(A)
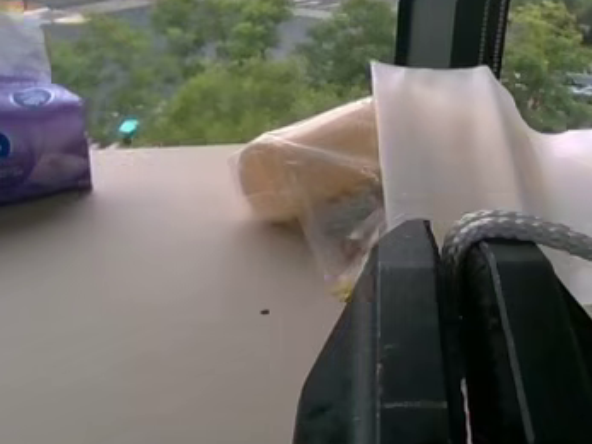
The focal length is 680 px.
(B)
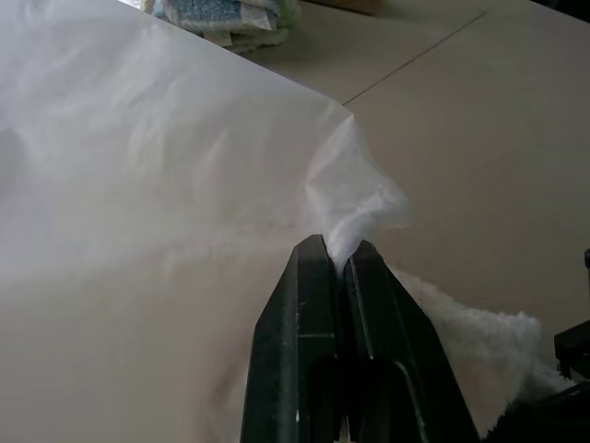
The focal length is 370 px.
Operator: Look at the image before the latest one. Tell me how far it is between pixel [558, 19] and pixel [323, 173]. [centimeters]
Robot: approx. 72.0 centimetres
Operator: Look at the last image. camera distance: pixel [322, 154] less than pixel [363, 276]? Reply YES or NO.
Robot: NO
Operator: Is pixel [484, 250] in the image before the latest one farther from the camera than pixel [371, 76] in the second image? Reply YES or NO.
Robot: NO
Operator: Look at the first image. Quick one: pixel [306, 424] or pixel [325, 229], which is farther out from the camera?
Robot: pixel [325, 229]
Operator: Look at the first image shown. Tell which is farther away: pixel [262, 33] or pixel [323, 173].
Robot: pixel [262, 33]
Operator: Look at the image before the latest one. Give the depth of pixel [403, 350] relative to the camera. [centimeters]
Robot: approx. 6.6 centimetres
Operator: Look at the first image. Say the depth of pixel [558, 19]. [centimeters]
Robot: approx. 91.6 centimetres
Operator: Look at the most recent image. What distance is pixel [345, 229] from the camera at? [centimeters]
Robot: approx. 8.0 centimetres
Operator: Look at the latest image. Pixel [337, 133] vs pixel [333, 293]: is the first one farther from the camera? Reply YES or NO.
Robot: YES
